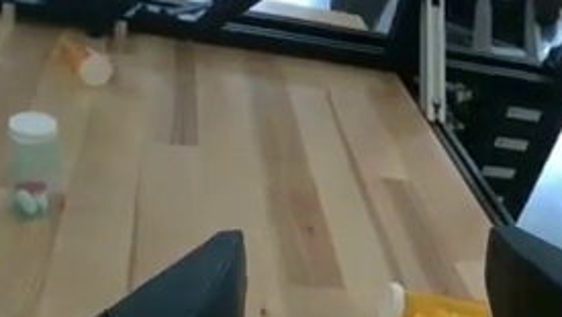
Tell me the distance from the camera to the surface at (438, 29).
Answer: roughly 71.2 cm
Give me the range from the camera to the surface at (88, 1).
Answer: roughly 51.4 cm
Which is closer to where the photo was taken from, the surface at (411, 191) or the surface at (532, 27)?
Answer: the surface at (411, 191)
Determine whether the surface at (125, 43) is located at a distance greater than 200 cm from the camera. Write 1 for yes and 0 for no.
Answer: 0
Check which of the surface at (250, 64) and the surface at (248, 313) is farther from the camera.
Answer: the surface at (250, 64)
